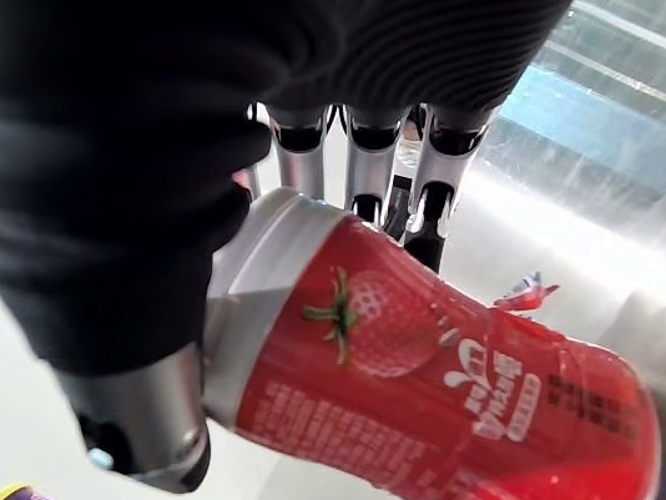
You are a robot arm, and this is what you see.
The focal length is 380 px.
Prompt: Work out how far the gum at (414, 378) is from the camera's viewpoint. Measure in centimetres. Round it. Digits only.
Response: 9

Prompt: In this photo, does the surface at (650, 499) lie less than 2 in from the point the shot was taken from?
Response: no

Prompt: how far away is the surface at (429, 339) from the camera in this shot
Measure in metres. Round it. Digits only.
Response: 0.09

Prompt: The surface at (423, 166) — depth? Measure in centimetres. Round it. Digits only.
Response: 15

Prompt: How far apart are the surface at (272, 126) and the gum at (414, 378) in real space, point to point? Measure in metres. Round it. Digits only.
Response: 0.10

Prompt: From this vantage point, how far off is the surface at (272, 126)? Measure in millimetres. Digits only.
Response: 136

